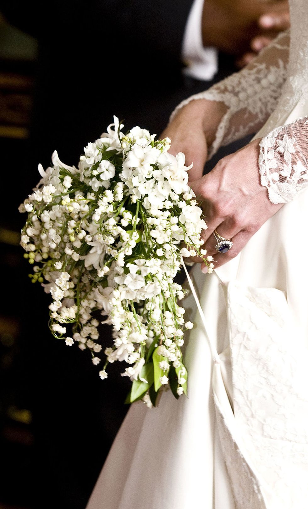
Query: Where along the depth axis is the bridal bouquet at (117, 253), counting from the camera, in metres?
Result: 0.607 m from the camera.
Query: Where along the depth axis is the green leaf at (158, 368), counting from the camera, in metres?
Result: 0.722 m from the camera.
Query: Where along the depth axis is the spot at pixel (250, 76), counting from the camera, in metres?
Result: 0.882 m from the camera.
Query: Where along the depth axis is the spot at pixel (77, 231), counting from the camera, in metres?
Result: 0.630 m from the camera.
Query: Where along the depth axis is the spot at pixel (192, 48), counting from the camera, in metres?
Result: 1.063 m from the camera.
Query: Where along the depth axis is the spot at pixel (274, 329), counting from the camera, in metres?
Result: 0.678 m from the camera.
